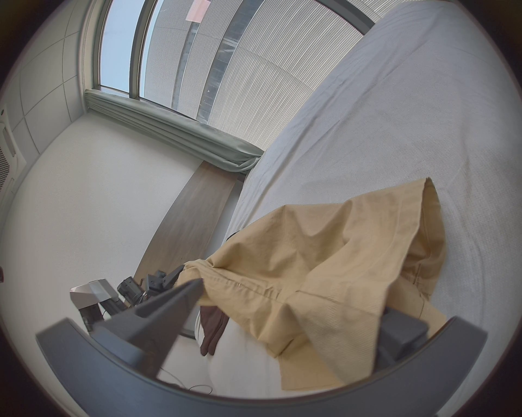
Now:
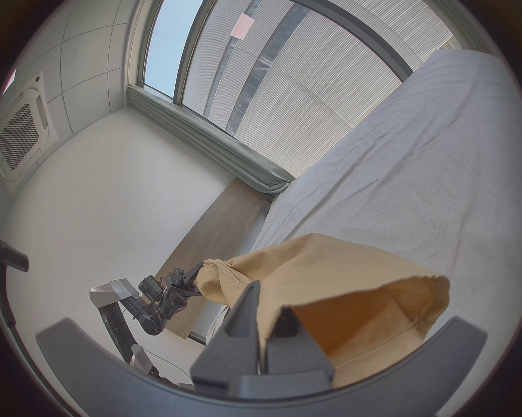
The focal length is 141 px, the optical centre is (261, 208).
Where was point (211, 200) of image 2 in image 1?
[180, 189]
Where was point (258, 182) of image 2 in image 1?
[227, 161]
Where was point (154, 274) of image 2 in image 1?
[133, 276]
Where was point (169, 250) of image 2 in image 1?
[143, 248]
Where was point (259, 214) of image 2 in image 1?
[232, 195]
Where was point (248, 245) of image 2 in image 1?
[224, 229]
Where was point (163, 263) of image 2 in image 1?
[139, 262]
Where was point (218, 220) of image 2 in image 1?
[188, 208]
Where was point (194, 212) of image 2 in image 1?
[163, 204]
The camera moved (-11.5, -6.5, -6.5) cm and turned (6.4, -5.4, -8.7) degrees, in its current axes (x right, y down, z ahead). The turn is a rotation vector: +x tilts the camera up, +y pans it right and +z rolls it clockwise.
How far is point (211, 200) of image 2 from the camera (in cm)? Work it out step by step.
Same point in image 1: (180, 189)
Lens distortion: too large to triangulate
Depth ≈ 127.1 cm
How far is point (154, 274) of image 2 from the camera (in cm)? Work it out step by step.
Same point in image 1: (133, 276)
Lens distortion: too large to triangulate
Depth ≈ 76.9 cm
